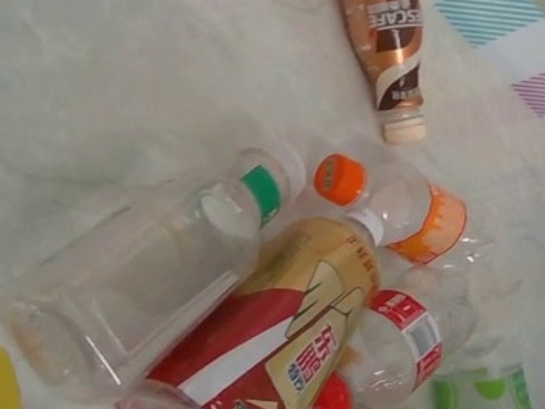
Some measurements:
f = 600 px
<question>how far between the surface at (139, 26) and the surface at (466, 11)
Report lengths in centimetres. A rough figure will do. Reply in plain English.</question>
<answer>Measured point to point, the surface at (139, 26) and the surface at (466, 11) are 41 cm apart.</answer>
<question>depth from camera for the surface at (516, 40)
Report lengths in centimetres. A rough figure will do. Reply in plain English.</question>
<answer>Measured from the camera, the surface at (516, 40) is 65 cm away.</answer>
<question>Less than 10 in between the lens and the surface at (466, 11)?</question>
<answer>No</answer>
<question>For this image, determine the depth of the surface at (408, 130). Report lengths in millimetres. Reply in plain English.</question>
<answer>The camera sees the surface at (408, 130) at a depth of 463 mm.</answer>
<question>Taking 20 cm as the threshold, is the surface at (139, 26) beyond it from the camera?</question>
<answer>Yes</answer>
